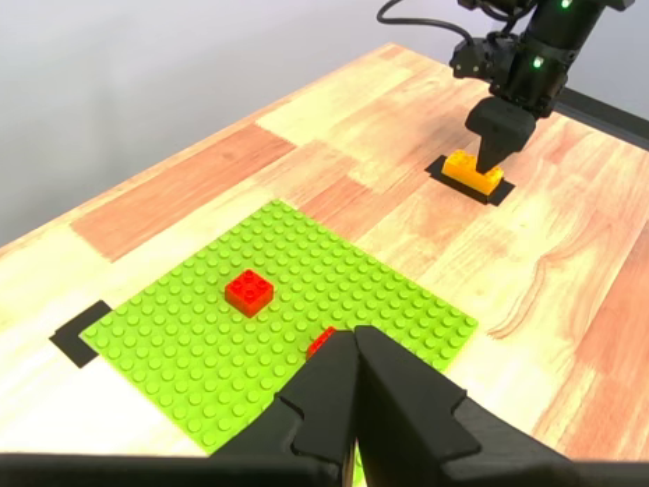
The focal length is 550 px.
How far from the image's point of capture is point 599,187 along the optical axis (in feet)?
2.288

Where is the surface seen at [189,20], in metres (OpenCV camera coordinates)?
(-0.303, -0.499, 1.216)

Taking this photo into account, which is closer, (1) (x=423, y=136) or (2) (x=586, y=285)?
(2) (x=586, y=285)

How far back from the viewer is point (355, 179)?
25.85 inches

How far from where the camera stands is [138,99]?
1.218m

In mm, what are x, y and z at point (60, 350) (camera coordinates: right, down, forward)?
(-218, 89, 441)

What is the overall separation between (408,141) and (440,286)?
0.255 metres

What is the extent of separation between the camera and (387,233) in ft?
1.946

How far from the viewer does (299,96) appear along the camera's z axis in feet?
2.576

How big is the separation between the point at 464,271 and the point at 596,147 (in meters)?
0.349

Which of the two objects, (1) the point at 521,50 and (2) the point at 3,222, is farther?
(2) the point at 3,222

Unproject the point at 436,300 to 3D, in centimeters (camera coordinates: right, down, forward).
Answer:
(10.6, 5.5, 52.8)

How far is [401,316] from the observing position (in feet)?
1.673

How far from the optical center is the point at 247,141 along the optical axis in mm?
689

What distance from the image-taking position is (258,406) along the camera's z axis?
42.8 centimetres

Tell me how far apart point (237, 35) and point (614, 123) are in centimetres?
201.9

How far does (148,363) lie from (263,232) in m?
0.185

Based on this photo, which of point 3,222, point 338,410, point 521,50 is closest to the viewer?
point 338,410

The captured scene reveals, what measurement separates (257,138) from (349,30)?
115.9 centimetres

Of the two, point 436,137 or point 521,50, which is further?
point 436,137

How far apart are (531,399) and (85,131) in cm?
103.1

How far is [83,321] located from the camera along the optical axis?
46.4 centimetres

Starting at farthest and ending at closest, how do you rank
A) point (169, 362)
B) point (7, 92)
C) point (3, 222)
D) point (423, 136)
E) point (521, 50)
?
1. point (3, 222)
2. point (7, 92)
3. point (423, 136)
4. point (521, 50)
5. point (169, 362)
